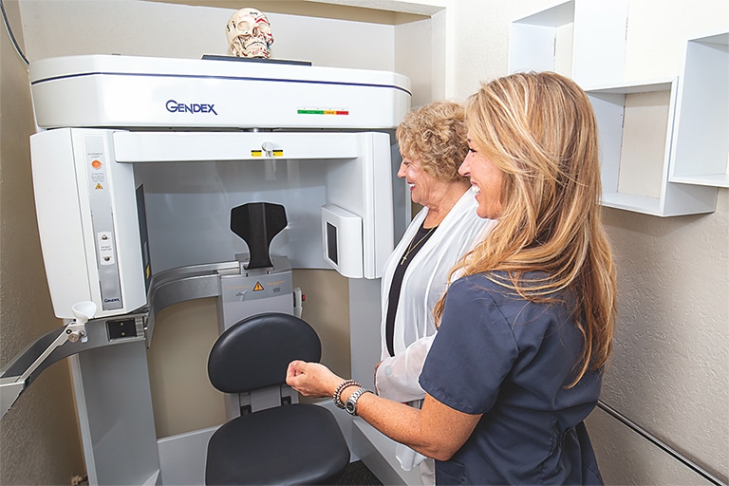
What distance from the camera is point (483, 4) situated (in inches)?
63.6

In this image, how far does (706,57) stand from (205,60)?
113cm

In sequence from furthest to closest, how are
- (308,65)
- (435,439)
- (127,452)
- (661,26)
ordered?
(127,452) → (308,65) → (661,26) → (435,439)

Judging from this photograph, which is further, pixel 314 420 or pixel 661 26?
pixel 314 420

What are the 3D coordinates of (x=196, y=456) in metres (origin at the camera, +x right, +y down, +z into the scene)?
(-0.69, 0.87, 1.98)

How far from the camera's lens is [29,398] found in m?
1.51

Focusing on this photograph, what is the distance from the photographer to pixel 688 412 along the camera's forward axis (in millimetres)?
1064

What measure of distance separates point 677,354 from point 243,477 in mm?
1178

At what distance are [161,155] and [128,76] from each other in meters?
0.20

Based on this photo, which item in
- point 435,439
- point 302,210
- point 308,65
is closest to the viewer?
point 435,439

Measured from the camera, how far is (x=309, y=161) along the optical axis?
6.84ft

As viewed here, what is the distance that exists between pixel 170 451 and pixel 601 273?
1784mm

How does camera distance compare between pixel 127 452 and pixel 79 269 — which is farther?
pixel 127 452

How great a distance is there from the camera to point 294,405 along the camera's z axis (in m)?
1.73

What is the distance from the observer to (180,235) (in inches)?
76.6

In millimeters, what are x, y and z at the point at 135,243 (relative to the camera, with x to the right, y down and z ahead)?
(-604, 1, 1281)

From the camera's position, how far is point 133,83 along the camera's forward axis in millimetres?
1208

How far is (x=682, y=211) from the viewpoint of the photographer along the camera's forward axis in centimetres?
95

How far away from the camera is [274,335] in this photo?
5.48ft

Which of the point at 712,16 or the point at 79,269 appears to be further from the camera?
the point at 79,269

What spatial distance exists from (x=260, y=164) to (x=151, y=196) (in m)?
0.44

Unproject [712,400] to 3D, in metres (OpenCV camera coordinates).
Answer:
(0.72, 0.33, 1.01)

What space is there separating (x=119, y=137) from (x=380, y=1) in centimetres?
99
